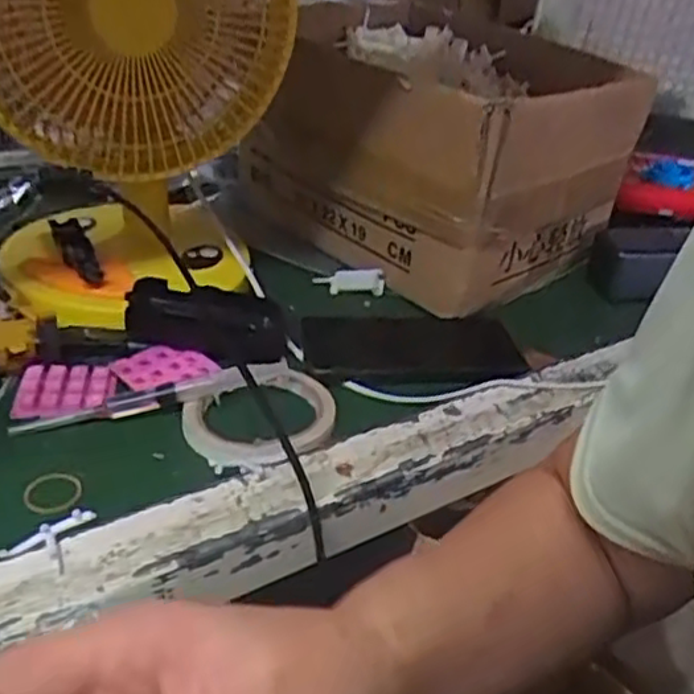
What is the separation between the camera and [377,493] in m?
0.47

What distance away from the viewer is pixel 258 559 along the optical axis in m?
0.44

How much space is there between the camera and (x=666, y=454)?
11.91 inches

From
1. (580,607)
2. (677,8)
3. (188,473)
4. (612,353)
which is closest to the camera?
(580,607)

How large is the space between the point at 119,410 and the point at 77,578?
0.452 ft

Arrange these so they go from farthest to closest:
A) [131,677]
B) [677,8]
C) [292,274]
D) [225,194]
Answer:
1. [677,8]
2. [225,194]
3. [292,274]
4. [131,677]

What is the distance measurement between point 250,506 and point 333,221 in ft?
1.07

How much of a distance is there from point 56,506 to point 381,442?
0.19 metres

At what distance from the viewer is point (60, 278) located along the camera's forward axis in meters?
0.61

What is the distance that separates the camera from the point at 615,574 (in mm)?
378

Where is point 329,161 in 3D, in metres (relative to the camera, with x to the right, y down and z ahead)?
(-0.016, -0.171, 0.745)

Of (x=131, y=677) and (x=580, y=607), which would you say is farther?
(x=580, y=607)

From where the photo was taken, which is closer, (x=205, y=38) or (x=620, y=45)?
(x=205, y=38)

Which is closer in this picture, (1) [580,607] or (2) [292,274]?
(1) [580,607]

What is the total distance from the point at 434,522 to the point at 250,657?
32.5 centimetres

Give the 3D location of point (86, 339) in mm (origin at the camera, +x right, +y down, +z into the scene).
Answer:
(-182, -5, 572)

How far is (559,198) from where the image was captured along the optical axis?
2.162ft

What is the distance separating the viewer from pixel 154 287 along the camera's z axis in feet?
1.92

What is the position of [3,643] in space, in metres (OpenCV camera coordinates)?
(-0.155, 0.134, 0.369)

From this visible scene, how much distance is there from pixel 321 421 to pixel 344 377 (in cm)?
5.9

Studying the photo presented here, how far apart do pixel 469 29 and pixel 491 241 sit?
798 mm

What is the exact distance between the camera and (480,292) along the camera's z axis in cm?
65.0

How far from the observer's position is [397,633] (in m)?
0.26
